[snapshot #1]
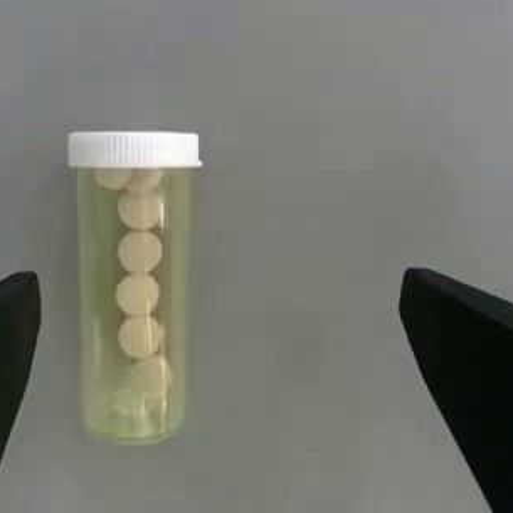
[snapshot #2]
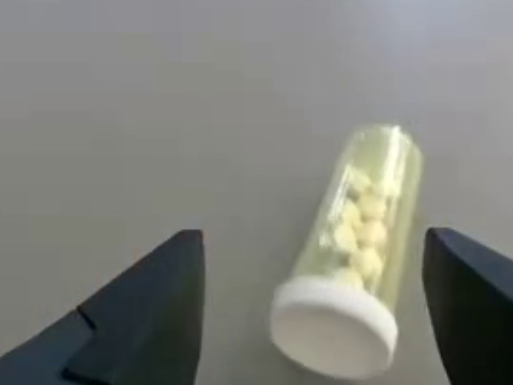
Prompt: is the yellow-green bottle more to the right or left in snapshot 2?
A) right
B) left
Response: A

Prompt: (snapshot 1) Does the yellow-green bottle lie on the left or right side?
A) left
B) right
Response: A

